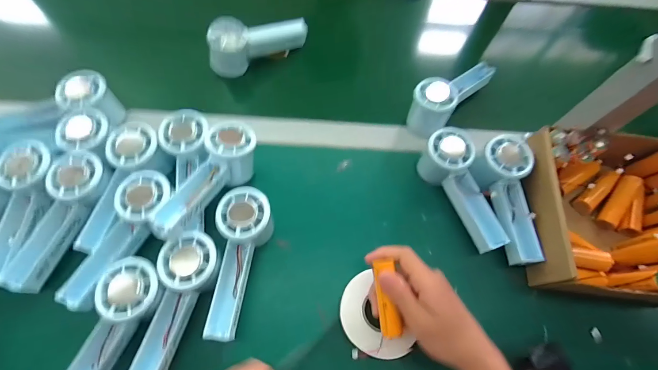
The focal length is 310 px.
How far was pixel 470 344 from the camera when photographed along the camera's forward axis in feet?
0.889

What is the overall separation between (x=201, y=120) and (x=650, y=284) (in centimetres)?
51.6

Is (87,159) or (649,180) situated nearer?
(87,159)

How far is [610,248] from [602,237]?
14 mm

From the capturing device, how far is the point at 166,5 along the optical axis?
0.965 metres

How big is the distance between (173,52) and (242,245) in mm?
1004

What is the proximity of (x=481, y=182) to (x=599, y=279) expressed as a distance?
0.168 meters

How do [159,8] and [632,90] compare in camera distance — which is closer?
[632,90]

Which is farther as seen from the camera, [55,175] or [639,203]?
[639,203]

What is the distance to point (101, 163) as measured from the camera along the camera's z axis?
35.1cm

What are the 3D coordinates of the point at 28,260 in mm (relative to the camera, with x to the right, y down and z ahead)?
(-319, 81, 325)

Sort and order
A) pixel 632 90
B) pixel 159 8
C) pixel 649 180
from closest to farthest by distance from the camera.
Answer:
pixel 632 90, pixel 649 180, pixel 159 8

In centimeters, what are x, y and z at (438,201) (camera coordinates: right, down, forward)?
(14.1, 2.1, 39.5)

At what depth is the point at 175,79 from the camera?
112.3 centimetres

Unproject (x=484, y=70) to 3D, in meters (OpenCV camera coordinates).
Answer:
(0.236, -0.174, 0.463)

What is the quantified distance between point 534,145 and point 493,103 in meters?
0.346

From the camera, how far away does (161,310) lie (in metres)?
0.309

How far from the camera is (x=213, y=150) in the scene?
1.145 feet

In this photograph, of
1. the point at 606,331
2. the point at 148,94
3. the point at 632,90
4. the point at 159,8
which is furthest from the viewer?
the point at 148,94

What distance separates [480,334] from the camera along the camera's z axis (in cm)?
28.5

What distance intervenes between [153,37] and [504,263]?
119.0 centimetres

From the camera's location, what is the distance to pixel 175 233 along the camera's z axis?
318mm

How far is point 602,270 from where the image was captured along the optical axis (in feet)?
1.151
